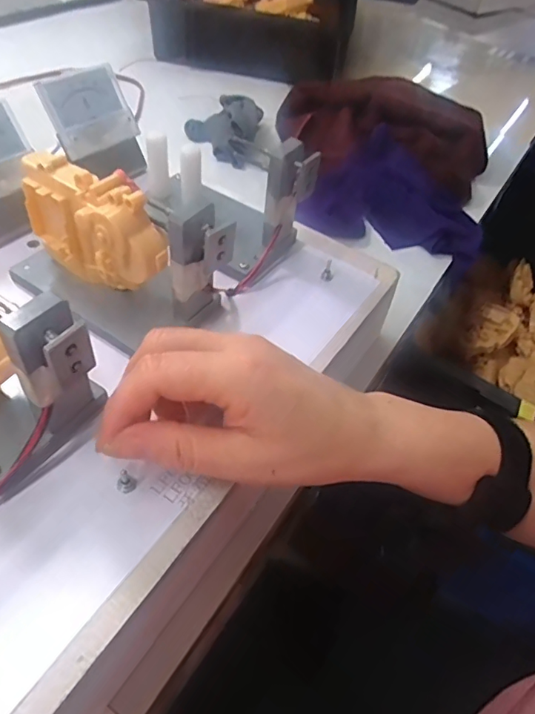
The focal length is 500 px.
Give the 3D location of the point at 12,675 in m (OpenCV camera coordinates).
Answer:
(-0.097, 0.122, 0.201)

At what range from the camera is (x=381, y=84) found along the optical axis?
2.119ft

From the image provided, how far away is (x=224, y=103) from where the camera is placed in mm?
648

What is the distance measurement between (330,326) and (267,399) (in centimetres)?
14.0

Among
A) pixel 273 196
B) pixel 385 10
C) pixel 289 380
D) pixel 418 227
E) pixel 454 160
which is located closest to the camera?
pixel 289 380

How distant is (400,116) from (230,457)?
57.0 cm

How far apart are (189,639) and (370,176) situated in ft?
1.525

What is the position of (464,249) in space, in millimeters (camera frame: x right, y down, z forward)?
(203, -111, 505)

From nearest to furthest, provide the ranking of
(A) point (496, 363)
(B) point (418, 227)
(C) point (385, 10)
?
1. (B) point (418, 227)
2. (A) point (496, 363)
3. (C) point (385, 10)

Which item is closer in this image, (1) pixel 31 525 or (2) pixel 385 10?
(1) pixel 31 525

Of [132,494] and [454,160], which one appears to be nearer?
[132,494]

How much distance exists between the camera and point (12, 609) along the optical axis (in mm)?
216

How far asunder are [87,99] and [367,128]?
36.3 cm

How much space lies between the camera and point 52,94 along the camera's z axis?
1.182 feet

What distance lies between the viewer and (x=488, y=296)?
85.4 cm

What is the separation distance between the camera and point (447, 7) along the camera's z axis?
1265 mm

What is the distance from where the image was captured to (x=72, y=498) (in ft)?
0.801

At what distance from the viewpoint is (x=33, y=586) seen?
22.3cm

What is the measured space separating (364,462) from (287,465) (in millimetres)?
40

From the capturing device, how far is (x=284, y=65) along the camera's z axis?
757mm

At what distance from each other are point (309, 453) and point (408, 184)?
41.1 centimetres

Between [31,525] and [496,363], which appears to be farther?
[496,363]

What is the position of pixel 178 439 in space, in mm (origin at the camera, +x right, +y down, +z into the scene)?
(-39, 36, 225)
